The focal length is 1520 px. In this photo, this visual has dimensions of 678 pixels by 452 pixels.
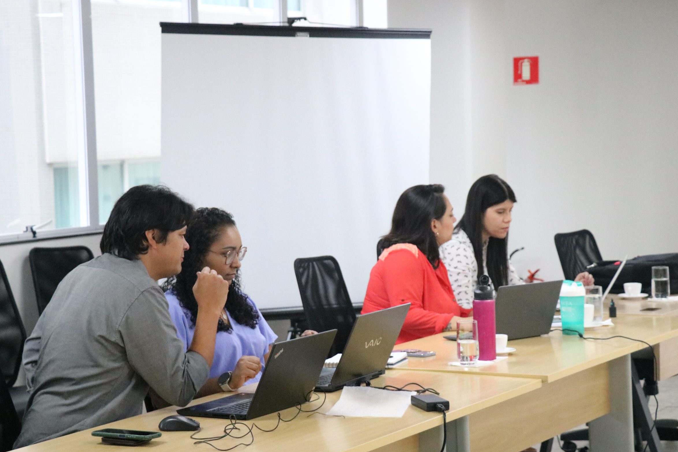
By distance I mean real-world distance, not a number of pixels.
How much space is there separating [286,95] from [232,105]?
1.33ft

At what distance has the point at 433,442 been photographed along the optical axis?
12.9 feet

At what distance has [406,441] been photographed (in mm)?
3894

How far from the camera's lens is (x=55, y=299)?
403 centimetres

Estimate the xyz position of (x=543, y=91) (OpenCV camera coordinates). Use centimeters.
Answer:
(164, -108, 1220)

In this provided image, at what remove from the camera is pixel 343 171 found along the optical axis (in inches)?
332

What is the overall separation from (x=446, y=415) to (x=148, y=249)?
0.94 m

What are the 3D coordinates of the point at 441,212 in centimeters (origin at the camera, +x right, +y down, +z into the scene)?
(42, -6, 623)

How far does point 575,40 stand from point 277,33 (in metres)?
4.62

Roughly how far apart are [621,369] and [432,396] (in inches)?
65.8

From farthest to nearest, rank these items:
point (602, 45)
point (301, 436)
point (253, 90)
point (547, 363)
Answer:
point (602, 45), point (253, 90), point (547, 363), point (301, 436)

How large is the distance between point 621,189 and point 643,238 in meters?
0.45

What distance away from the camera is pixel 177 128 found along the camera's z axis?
25.0ft

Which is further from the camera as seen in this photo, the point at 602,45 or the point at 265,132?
the point at 602,45

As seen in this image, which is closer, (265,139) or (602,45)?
(265,139)

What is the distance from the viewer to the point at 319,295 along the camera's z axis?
683cm

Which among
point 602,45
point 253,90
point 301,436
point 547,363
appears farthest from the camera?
point 602,45

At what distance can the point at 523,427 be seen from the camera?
15.5ft

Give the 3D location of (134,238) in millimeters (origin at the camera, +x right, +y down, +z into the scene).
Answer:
(-542, 33, 4037)

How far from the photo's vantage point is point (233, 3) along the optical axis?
9.39m

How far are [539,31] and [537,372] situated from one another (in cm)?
796

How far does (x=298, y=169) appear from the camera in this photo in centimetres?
818

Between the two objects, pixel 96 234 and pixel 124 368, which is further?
pixel 96 234
